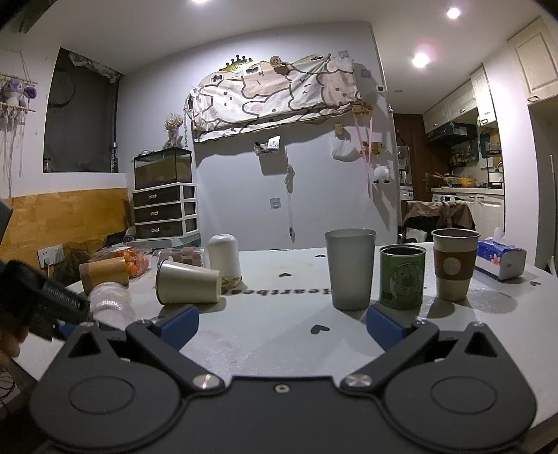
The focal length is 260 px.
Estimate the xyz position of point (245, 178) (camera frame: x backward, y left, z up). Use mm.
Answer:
(-1372, 214, 347)

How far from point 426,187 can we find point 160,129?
3.149 m

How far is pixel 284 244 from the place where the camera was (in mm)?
1406

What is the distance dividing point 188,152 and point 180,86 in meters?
0.479

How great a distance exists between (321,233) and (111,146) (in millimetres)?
1508

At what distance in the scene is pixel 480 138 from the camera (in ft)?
7.022

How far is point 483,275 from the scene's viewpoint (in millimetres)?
402

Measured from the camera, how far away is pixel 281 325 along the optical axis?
33.8 centimetres

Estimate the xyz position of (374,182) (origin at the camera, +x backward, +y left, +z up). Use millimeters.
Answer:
(-1259, -460, 309)

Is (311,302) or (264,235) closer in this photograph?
(311,302)

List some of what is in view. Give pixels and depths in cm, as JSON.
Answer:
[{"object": "green tin", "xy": [403, 276], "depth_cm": 33.2}, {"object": "grey tumbler", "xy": [349, 269], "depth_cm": 35.0}, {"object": "sleeved paper cup", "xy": [454, 264], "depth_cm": 31.6}, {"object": "tissue box", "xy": [500, 258], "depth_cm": 34.6}]

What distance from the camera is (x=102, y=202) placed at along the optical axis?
4.139ft

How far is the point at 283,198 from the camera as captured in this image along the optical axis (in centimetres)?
136.5

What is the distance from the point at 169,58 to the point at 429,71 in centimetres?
206.9

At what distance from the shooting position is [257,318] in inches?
14.34

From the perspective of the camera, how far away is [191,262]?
1.736 feet

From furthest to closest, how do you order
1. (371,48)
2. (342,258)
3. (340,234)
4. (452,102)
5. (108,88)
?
(452,102)
(108,88)
(371,48)
(340,234)
(342,258)

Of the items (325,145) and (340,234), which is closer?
(340,234)
